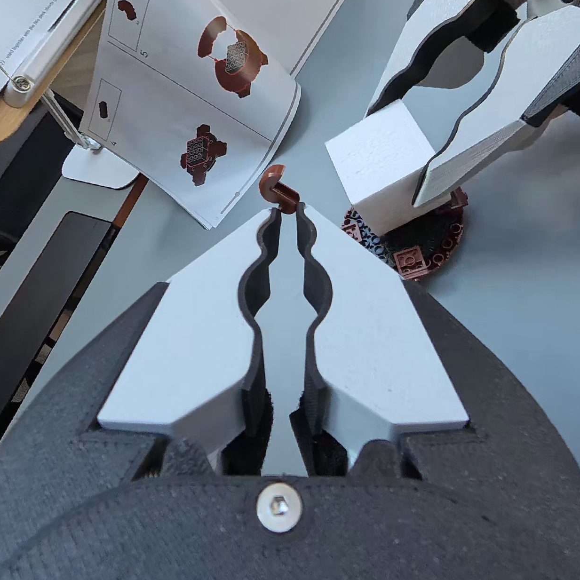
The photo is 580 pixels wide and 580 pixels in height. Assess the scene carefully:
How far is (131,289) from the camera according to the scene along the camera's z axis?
35.8 centimetres

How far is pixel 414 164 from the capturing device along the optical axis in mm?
187

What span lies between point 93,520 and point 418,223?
0.225m

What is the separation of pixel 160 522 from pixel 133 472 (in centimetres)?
1.2

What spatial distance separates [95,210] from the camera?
43.1 centimetres

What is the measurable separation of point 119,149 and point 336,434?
0.373m

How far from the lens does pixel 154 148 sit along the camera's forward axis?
0.352 meters

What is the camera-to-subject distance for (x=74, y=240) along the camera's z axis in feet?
1.398

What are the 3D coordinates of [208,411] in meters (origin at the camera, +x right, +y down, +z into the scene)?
(-0.014, 0.021, 0.070)

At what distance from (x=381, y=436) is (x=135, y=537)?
0.039 m

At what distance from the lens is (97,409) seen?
0.070 meters

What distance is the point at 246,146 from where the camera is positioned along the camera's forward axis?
0.333m

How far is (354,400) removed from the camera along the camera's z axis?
0.231ft

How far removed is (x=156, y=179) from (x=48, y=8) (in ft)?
0.543

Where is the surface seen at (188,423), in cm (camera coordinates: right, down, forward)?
(-1.7, 2.2, 6.8)

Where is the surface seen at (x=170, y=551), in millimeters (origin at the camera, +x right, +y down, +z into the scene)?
(-15, 31, 51)

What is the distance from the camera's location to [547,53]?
0.138 metres
